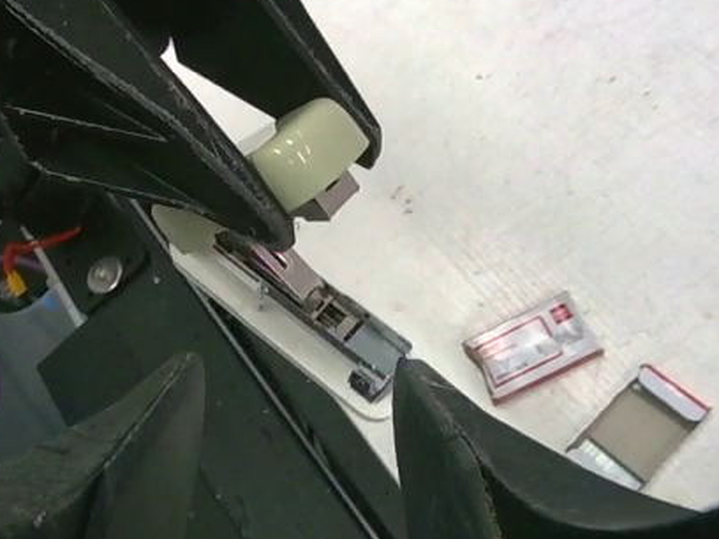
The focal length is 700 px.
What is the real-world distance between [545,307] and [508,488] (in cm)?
34.3

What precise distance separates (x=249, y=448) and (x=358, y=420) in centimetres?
7.5

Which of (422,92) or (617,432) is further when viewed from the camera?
(422,92)

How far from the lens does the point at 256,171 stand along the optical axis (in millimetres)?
164

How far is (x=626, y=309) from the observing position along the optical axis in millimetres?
404

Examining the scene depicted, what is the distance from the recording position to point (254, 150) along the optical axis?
6.55 inches

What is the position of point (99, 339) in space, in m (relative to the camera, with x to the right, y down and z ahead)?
(-0.194, 0.052, 0.504)

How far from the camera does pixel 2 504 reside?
66 millimetres

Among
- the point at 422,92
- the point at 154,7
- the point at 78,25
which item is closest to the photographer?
the point at 78,25

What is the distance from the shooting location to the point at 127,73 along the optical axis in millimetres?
147

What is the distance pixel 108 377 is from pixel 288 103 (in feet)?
1.20

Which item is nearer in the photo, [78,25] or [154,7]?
[78,25]

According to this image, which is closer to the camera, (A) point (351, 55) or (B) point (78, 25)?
(B) point (78, 25)

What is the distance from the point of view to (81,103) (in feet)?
0.55

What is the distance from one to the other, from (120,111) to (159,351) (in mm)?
348

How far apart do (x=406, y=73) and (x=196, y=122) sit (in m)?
0.37

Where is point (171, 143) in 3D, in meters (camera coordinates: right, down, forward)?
(-0.044, -0.029, 0.160)

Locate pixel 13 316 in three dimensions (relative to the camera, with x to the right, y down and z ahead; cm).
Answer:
(-27.9, 3.8, 53.9)

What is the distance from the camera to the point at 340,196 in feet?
0.58

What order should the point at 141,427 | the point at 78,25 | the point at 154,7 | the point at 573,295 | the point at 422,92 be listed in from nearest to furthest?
1. the point at 141,427
2. the point at 78,25
3. the point at 154,7
4. the point at 573,295
5. the point at 422,92

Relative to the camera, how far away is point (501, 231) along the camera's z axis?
442mm

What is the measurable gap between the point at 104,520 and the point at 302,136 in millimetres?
109

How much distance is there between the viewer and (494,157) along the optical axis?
46.1cm
